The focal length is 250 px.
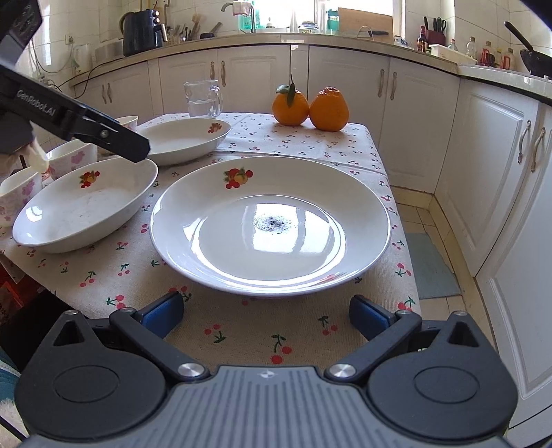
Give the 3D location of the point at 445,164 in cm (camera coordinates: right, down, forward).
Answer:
(91.9, -37.0, 105.5)

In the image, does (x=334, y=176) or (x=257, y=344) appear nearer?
(x=257, y=344)

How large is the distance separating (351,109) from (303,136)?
0.843m

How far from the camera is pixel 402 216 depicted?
3.952ft

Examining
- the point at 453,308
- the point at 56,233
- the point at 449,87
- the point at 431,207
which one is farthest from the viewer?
the point at 431,207

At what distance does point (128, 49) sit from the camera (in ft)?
3.535

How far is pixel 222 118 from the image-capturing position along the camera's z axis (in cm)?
56.1

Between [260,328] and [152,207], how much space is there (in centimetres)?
17.8

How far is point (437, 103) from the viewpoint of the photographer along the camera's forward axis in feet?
2.991

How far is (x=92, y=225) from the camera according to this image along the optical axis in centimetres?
16.6

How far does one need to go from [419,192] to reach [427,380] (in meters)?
1.455

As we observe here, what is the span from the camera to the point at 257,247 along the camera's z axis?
0.639 feet

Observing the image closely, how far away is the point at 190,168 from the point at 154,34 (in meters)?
1.462

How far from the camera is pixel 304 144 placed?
410 millimetres

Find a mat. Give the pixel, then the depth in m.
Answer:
[431, 265], 0.923 m

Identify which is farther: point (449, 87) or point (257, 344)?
point (449, 87)

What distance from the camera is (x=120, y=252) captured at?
0.193 meters

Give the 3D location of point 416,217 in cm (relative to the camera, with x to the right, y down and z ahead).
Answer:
(79.5, -10.3, 120.2)
